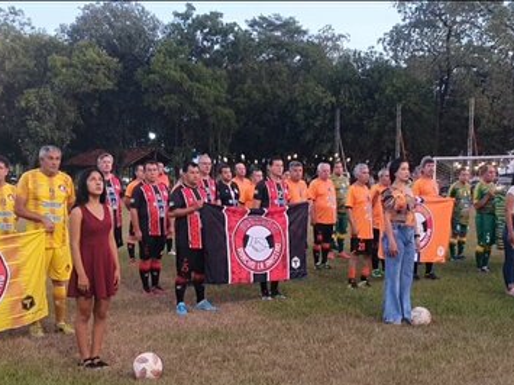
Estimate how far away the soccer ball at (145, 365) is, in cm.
574.6
